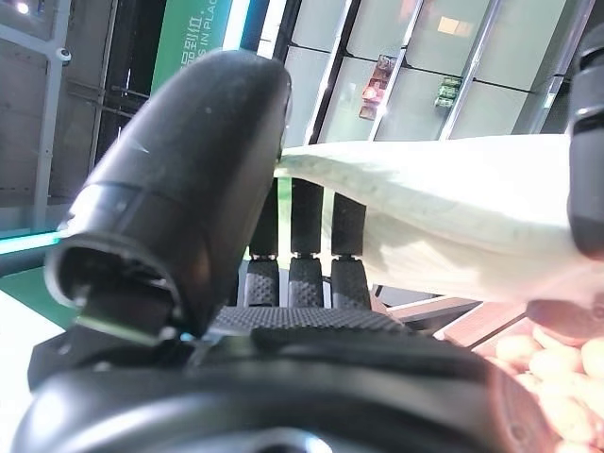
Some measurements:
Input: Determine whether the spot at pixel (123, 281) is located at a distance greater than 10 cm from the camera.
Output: No
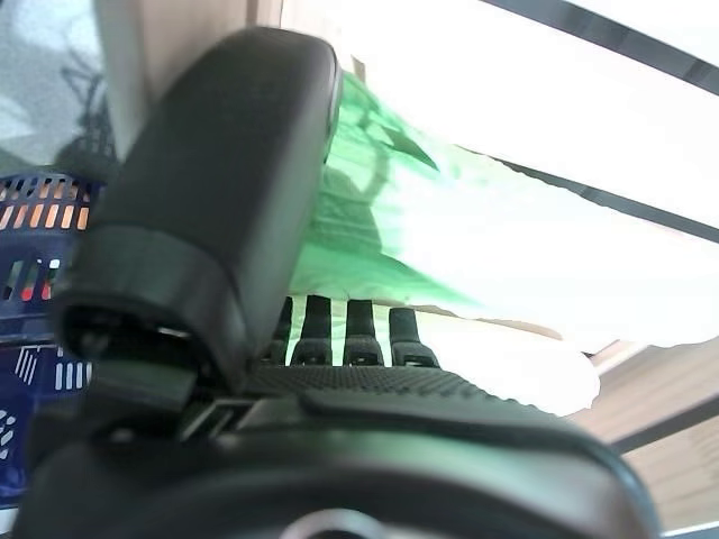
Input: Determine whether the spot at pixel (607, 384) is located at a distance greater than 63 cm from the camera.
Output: No
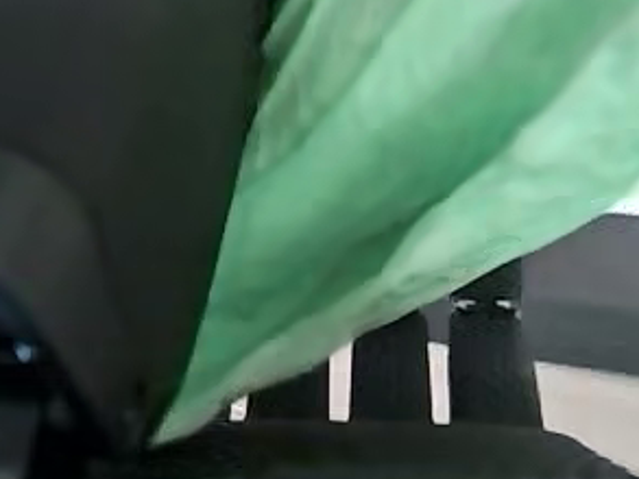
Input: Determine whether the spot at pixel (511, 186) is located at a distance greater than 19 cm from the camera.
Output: No
